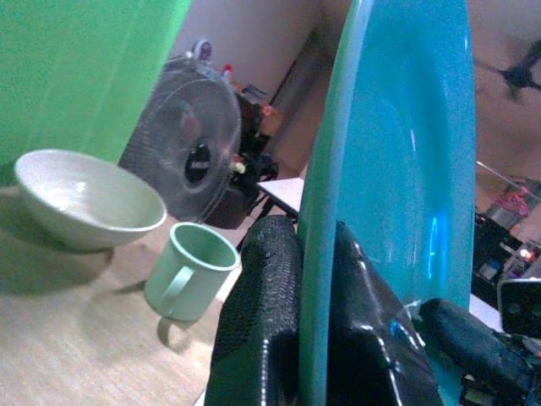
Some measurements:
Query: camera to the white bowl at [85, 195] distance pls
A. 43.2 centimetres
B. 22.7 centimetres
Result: A
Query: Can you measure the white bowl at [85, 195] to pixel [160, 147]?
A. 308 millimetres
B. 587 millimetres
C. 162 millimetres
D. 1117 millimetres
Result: A
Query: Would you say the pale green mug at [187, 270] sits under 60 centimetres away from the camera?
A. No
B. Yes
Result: B
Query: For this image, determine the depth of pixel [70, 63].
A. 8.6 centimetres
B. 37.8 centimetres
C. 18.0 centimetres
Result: B
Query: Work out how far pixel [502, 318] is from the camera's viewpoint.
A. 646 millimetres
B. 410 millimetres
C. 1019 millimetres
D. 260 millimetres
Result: D
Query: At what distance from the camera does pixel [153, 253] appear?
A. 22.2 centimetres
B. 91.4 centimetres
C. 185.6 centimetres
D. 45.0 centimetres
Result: D
